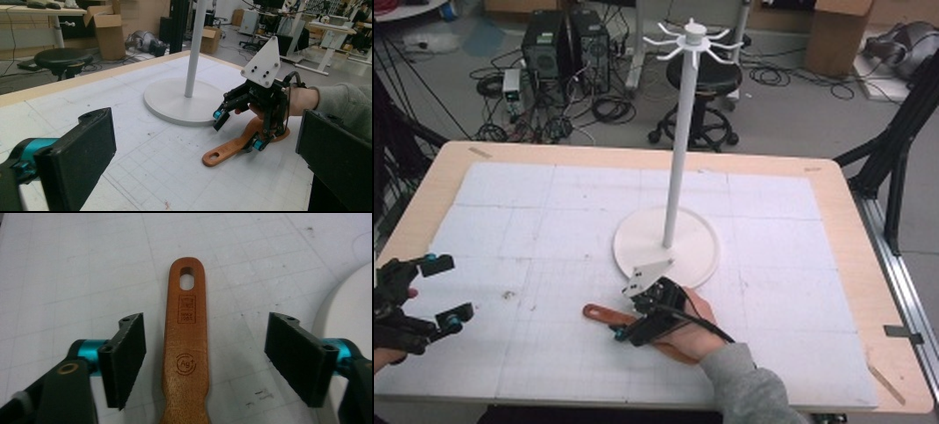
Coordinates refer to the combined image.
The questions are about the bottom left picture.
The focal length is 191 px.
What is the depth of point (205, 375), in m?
0.098
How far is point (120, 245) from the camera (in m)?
0.154
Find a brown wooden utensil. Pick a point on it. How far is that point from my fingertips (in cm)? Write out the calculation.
Where the fingertips would meet: at (200, 329), depth: about 11.2 cm
Brown wooden utensil: at (187, 345), depth: about 10.5 cm
Ahead = object depth - fingertip depth = 10.5 - 11.2 = -0.7 cm
Right of the fingertips: about -0.8 cm
Down from the fingertips: about 0.8 cm
Straight-line distance = sqrt(ahead^2 + right^2 + down^2) = sqrt((-0.7)^2 + (-0.8)^2 + 0.8^2) = 1.3 cm
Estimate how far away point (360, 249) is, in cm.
15.0
